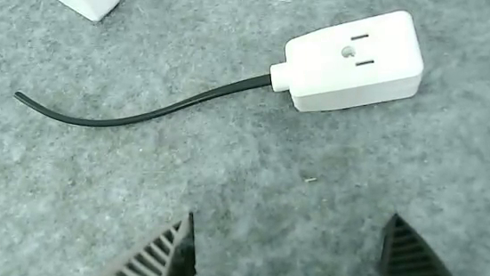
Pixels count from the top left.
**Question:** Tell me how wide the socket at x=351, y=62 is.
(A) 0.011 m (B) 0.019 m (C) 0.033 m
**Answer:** C

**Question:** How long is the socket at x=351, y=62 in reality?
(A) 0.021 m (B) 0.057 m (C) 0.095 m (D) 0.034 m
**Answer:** B

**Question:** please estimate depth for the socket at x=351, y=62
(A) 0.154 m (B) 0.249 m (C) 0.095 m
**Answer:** A

